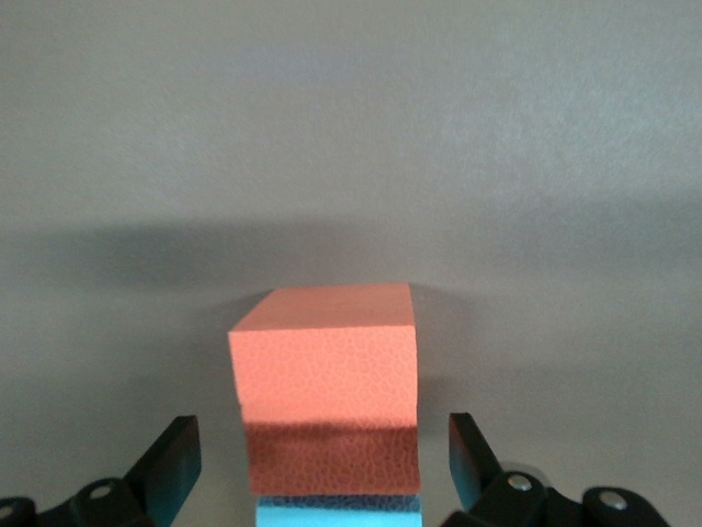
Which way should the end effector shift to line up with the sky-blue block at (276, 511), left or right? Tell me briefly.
Horizontally, the sky-blue block at (276, 511) is offset from the gripper to the left.

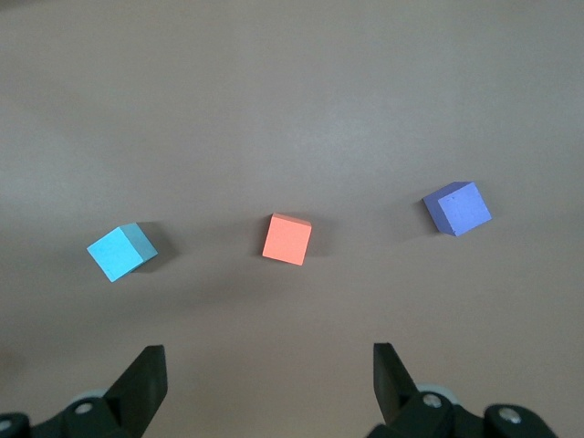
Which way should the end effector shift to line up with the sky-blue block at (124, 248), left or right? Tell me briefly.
Horizontally, the sky-blue block at (124, 248) is offset from the gripper to the left.

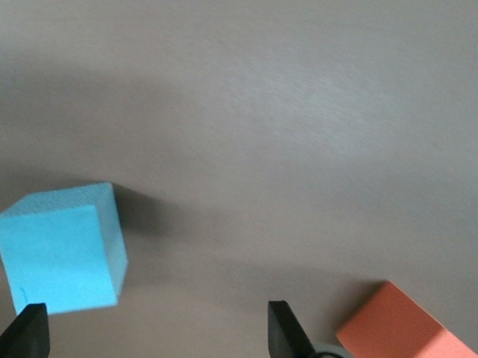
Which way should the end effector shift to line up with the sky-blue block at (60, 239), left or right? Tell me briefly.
Horizontally, the sky-blue block at (60, 239) is offset from the gripper to the left.

